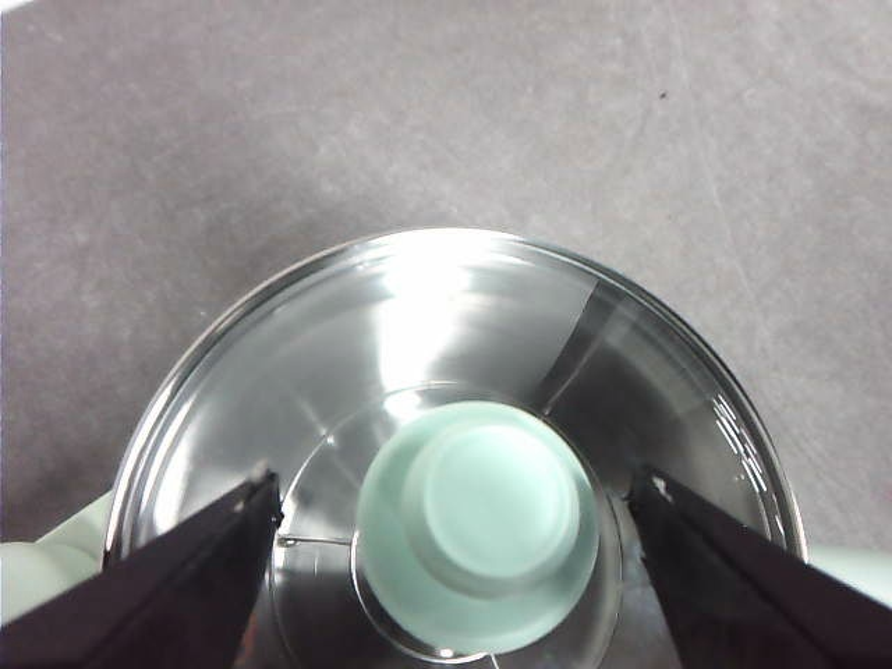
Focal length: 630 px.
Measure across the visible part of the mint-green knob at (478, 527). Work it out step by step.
True span ≈ 4.9 cm
Edge pixels: (354, 532), (598, 524)
Span in pixels = √((598 - 354)² + (532 - 524)²) = 244 px
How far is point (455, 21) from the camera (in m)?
0.406
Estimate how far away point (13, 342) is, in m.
0.302
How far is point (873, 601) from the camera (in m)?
0.075
